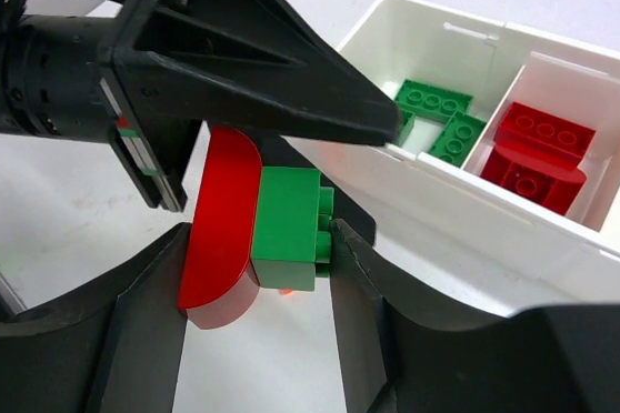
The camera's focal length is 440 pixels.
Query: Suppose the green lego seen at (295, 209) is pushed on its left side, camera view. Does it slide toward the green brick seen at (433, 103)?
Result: yes
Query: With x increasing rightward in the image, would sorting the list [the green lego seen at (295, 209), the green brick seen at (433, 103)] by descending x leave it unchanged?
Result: no
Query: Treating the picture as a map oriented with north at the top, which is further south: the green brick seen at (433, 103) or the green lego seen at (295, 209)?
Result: the green lego
